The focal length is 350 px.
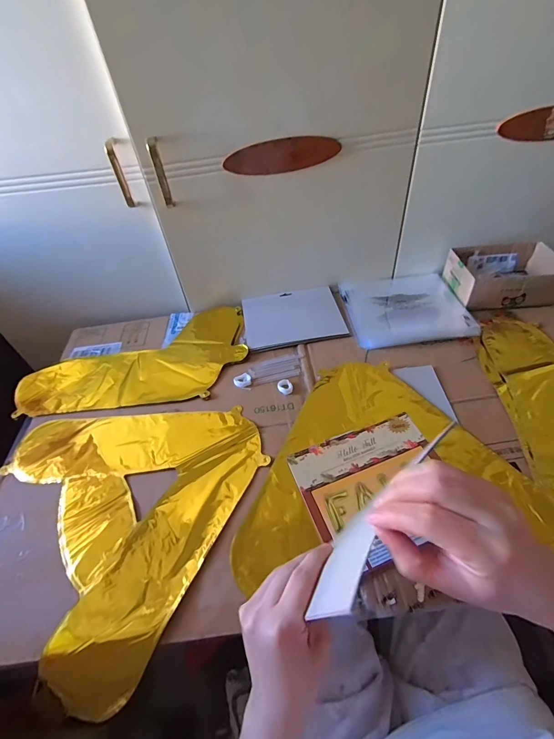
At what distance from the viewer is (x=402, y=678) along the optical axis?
484 mm

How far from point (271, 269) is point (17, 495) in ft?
1.88

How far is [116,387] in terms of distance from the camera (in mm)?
629

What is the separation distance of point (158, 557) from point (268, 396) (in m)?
0.28

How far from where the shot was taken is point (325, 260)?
27.66 inches

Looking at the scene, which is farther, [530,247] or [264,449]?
[530,247]

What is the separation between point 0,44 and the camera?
700mm

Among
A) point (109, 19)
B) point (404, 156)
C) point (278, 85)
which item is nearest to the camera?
point (109, 19)

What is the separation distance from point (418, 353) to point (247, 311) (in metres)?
0.35

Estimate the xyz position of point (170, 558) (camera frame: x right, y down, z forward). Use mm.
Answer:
(-131, 233, 427)

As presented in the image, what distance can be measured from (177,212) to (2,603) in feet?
2.01

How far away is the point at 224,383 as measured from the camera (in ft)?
2.00

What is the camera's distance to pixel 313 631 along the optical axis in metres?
0.26

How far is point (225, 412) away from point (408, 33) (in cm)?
61.3

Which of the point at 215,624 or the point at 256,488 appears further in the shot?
the point at 256,488

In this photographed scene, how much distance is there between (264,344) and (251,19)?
47.8 centimetres

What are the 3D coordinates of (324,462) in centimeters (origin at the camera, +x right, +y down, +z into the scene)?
(6.6, 13.0, 48.4)

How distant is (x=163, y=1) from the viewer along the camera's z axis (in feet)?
1.48

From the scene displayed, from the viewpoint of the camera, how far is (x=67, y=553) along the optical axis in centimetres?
43.9

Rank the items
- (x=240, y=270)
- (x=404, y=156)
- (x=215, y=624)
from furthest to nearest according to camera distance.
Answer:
1. (x=240, y=270)
2. (x=404, y=156)
3. (x=215, y=624)

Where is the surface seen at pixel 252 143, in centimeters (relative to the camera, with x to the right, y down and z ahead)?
(-4.1, -37.4, 57.2)

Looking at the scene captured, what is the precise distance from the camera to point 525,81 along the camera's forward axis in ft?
2.75

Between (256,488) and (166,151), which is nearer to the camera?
(256,488)
